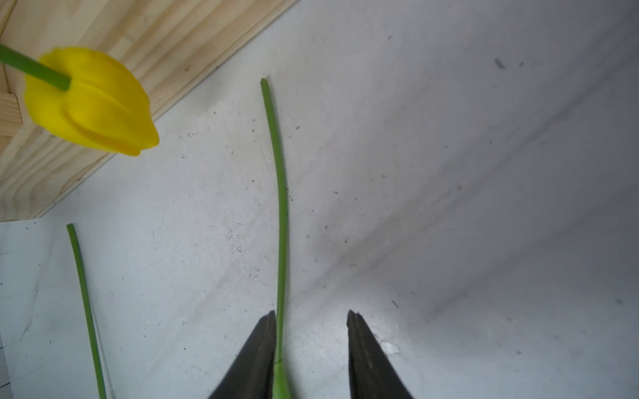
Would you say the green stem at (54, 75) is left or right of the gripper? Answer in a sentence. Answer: To reach the green stem at (54, 75), the hand has to go left.
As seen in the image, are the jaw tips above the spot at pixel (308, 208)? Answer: No.
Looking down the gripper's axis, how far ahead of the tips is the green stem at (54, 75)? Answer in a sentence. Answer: The fingertips would draw even with the green stem at (54, 75) after a forward move of 4.4 cm.
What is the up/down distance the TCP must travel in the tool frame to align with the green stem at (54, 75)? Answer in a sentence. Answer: In the eye-in-hand camera, the up/down gap between the gripper's aim and the green stem at (54, 75) is 9.0 cm up.
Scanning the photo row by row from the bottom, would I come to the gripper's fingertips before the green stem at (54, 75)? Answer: Yes.
